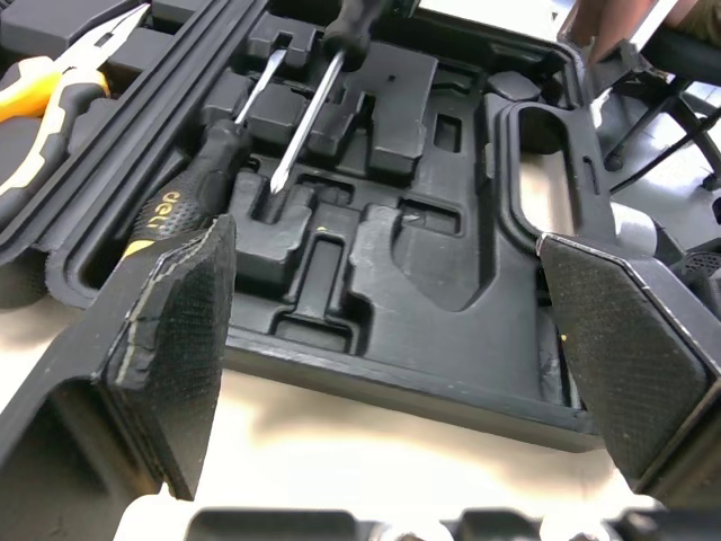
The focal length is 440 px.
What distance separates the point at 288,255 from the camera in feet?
0.514

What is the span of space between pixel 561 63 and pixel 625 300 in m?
0.233

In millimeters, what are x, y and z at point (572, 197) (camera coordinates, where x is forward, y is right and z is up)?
(199, 96, 32)

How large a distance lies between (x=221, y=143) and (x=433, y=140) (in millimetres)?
105

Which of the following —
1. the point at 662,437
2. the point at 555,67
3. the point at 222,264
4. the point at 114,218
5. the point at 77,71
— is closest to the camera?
the point at 662,437

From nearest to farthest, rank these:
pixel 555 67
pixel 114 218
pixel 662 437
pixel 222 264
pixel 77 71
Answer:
pixel 662 437 → pixel 222 264 → pixel 114 218 → pixel 77 71 → pixel 555 67

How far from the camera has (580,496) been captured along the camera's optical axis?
0.145m

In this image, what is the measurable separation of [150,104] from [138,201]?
0.050 metres

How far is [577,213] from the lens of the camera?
19.0 cm

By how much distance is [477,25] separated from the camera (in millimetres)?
253

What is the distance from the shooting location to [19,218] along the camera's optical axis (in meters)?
0.133

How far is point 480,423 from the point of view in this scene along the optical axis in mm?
144

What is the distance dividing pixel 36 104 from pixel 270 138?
9.2cm

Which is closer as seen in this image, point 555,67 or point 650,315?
point 650,315

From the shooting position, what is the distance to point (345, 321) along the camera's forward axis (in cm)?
15.9

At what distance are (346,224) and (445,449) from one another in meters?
0.093

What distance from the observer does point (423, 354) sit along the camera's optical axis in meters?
0.146

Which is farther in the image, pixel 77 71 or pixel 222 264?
pixel 77 71

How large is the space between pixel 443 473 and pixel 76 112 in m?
0.195

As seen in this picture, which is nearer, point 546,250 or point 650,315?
point 650,315

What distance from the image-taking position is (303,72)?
0.720 feet

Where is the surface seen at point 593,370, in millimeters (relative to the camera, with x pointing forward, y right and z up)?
(79, 42, -18)

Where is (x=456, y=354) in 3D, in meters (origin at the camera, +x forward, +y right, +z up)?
(0.148, 0.032, -0.028)
